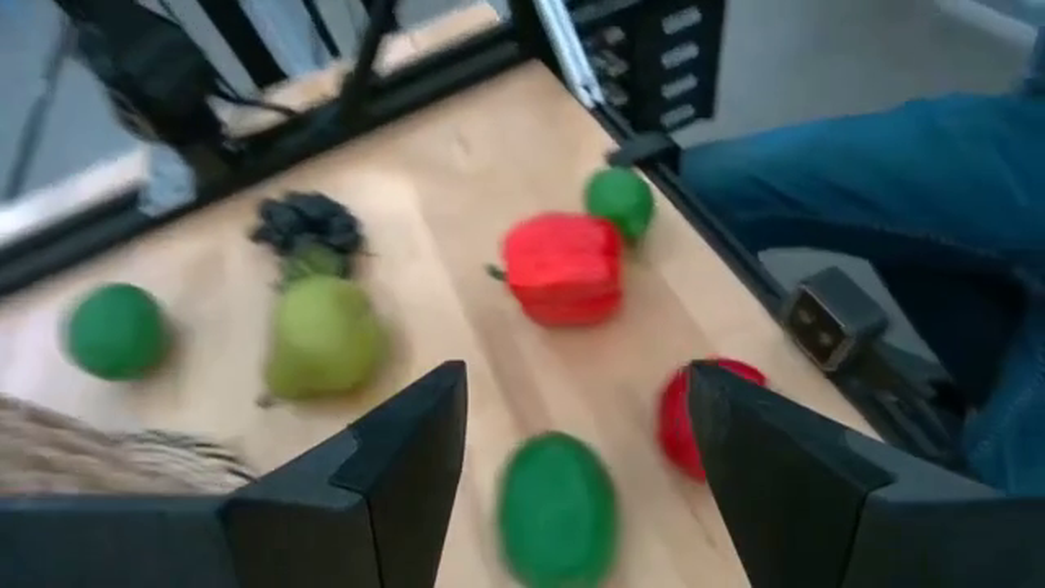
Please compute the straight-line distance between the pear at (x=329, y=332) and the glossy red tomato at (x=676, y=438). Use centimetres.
22.5
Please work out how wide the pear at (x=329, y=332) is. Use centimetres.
7.5
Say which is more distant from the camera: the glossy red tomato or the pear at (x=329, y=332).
pear
